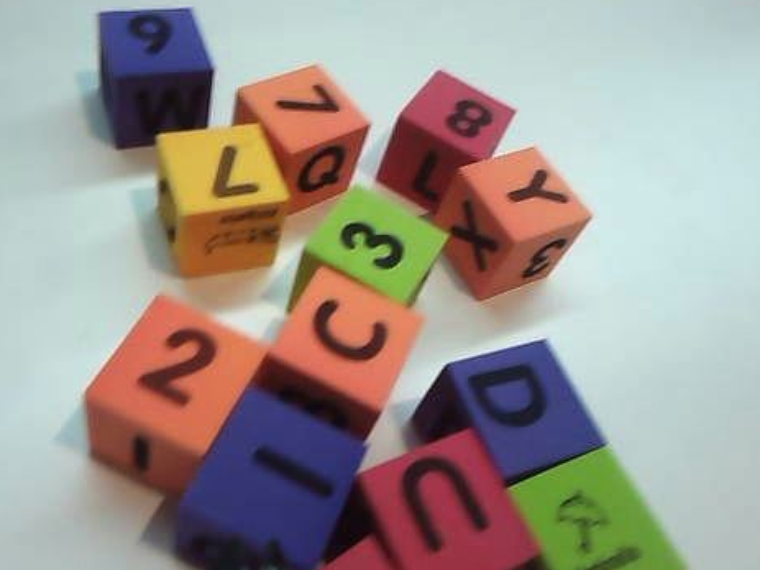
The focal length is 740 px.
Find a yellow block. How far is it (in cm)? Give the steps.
Pixel: (220, 186)
Edges: (216, 129), (230, 270)
Apparent size = sqrt((230 - 216)^2 + (270 - 129)^2) = 142 px
Physical size: about 6.8 cm
Depth = focal length * physical size / apparent size = 740 * 6.8 / 142 = 35.4 cm
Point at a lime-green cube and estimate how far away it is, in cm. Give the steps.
Pixel: (370, 240)
Edges: (311, 238), (416, 296)
Apparent size = sqrt((416 - 311)^2 + (296 - 238)^2) = 120 px
Physical size: about 5.2 cm
Depth = focal length * physical size / apparent size = 740 * 5.2 / 120 = 32.1 cm
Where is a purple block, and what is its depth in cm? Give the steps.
Pixel: (512, 393)
Edges: (477, 357), (526, 475)
Apparent size = sqrt((526 - 477)^2 + (475 - 357)^2) = 128 px
Physical size: about 5.0 cm
Depth = focal length * physical size / apparent size = 740 * 5.0 / 128 = 28.9 cm
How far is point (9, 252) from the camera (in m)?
0.353
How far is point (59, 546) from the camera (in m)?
0.282
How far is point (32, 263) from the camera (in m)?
0.351
